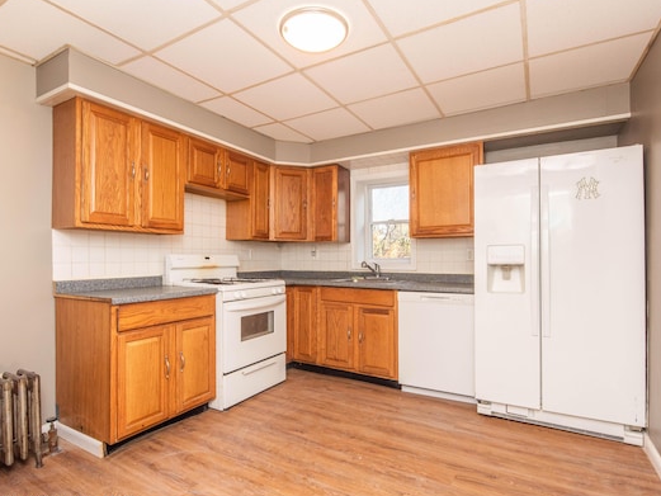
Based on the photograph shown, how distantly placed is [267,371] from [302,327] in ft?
2.09

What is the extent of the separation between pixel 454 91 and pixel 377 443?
2435mm

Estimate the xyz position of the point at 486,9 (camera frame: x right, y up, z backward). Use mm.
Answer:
(749, 1149, -1898)

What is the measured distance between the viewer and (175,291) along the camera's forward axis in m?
2.54

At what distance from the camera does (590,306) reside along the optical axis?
95.8 inches

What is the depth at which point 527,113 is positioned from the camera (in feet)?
9.83

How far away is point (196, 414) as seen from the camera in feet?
8.87

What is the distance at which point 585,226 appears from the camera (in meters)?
2.47

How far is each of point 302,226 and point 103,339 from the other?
230 centimetres

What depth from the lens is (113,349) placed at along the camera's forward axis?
82.5 inches

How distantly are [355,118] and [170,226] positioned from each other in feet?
5.82

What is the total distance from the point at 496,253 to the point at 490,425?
1.18 metres

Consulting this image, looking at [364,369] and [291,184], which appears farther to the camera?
[291,184]

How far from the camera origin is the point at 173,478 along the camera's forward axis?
74.6 inches

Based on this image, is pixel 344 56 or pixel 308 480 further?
pixel 344 56

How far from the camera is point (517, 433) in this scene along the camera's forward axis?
8.19 ft

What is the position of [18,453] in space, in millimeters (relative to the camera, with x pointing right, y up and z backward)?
(-1674, -1102, -1940)

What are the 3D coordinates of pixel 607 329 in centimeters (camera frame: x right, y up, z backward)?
(169, -50, -239)

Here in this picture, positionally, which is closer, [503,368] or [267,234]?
[503,368]

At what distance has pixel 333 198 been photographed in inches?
157

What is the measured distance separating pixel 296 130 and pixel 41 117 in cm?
197

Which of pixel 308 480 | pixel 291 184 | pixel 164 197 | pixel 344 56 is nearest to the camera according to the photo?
pixel 308 480

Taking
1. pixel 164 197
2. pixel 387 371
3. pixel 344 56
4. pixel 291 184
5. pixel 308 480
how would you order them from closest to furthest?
1. pixel 308 480
2. pixel 344 56
3. pixel 164 197
4. pixel 387 371
5. pixel 291 184
